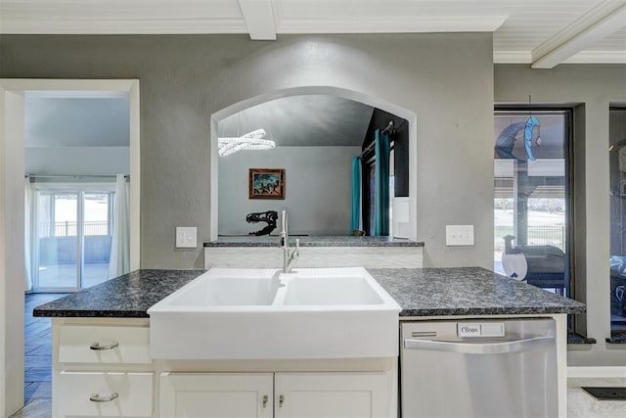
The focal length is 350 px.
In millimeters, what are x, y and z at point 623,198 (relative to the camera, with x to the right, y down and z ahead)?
(2345, -81, 2645)

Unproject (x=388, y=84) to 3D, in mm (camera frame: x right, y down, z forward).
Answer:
(441, -723, 2039)

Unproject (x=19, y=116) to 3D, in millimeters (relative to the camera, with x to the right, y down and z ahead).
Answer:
(-1754, -549, 2090)

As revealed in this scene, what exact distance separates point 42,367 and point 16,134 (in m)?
1.96

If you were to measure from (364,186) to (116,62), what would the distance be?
3715 millimetres

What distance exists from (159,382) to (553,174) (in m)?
2.92

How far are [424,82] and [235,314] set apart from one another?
1665 mm

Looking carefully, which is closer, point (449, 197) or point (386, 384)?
point (386, 384)

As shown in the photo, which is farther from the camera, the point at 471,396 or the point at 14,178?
the point at 14,178

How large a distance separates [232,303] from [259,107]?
361cm

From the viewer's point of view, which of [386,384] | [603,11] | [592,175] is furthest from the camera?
[592,175]

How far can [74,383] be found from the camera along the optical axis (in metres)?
1.23

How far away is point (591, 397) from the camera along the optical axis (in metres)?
2.29

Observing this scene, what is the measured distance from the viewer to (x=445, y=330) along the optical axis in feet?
4.08

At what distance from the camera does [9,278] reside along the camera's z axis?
205cm

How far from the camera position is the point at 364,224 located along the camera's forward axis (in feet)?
16.5

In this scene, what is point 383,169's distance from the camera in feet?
11.0

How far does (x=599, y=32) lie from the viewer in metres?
1.94

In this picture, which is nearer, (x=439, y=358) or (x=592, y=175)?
(x=439, y=358)

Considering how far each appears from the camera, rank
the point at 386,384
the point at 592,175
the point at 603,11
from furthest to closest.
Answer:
1. the point at 592,175
2. the point at 603,11
3. the point at 386,384

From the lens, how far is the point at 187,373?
1.22m

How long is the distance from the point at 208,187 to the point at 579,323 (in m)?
2.80

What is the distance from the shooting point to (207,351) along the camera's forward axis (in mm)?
1184
